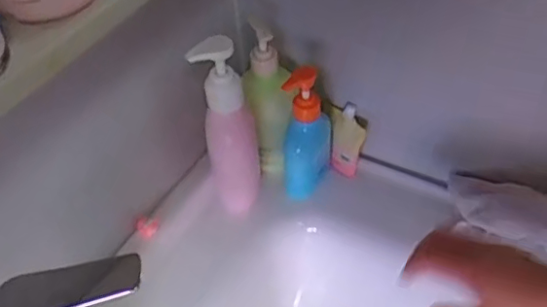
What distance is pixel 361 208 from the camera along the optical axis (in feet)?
2.291

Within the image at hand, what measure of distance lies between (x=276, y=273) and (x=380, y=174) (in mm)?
176

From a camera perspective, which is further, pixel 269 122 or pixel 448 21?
pixel 269 122

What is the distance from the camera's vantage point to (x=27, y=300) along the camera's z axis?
41.8cm

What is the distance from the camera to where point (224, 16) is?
0.696m

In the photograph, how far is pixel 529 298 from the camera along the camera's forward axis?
47.1cm

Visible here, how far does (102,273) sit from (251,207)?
0.278m

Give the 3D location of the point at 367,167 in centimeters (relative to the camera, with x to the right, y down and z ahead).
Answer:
(11.8, 1.8, 73.5)

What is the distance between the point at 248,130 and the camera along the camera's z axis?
655mm

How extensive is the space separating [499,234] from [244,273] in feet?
0.942

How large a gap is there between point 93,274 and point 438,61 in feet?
1.447

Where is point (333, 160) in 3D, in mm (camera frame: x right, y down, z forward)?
(75, 9, 728)

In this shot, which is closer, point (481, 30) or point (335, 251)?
point (481, 30)

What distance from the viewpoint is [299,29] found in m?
0.679

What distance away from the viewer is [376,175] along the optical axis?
726mm

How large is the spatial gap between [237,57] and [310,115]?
14.5 cm

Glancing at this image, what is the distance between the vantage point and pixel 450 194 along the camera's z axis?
2.248 ft

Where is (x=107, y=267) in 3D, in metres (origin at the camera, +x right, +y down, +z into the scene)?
(-0.122, 0.084, 0.429)

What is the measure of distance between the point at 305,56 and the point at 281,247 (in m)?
0.229

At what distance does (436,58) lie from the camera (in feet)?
2.162

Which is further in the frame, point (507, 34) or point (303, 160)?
point (303, 160)
